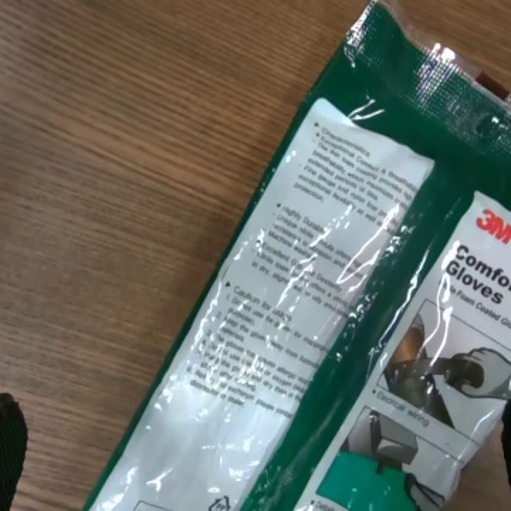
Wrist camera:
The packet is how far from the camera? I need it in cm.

17.5 cm.

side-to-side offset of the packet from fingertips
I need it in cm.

5.0 cm right.

